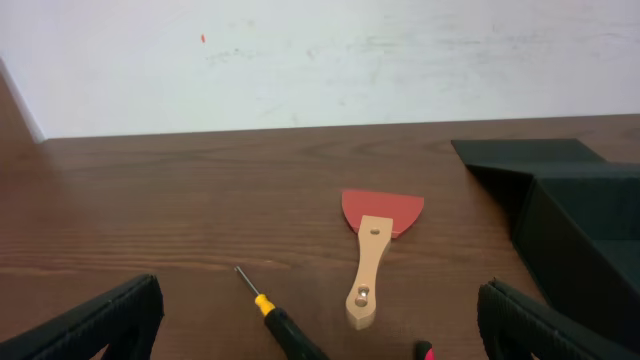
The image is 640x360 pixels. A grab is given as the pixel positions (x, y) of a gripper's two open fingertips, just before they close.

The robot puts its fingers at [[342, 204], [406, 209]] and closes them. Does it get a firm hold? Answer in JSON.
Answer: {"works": false, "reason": "finger_hits_object"}

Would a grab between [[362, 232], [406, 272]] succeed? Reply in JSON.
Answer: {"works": false, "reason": "finger_hits_object"}

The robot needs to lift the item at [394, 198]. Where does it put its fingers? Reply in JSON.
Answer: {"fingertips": [[346, 246], [399, 255]]}

